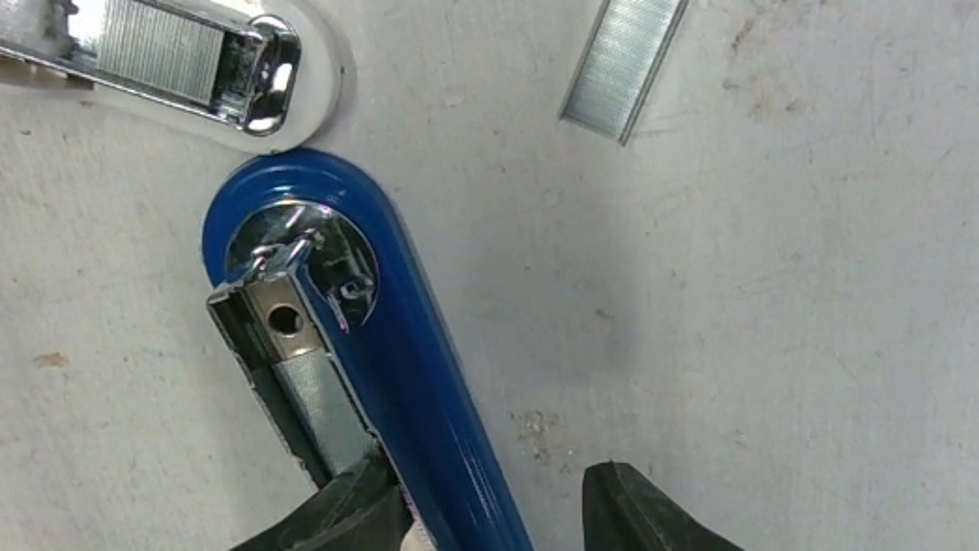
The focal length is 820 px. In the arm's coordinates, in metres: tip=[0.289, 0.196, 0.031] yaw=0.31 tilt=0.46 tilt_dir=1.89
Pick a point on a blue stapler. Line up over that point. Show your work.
Blue stapler: at (467, 473)
Spot straight below the gripper: (490, 426)
Gap right in the image ≈ -0.004 m
Gap up in the image ≈ -0.006 m
Image right, in the arm's axes = (cos(yaw), sin(yaw)) = (cos(0.31), sin(0.31)) = (0.952, 0.305)
Image up, in the arm's axes = (-sin(yaw), cos(yaw)) = (-0.305, 0.952)
Move = gap right × image right + gap up × image up = -0.004 × (0.952, 0.305) + (-0.006) × (-0.305, 0.952) = (-0.002, -0.007) m
New position = tip + move = (0.289, 0.196) + (-0.002, -0.007) = (0.287, 0.189) m
Distance to move = √((-0.002)² + (-0.007)²) = 0.007 m
Lined up before moving (within 0.02 m)? 0.007 < 0.02, so yes
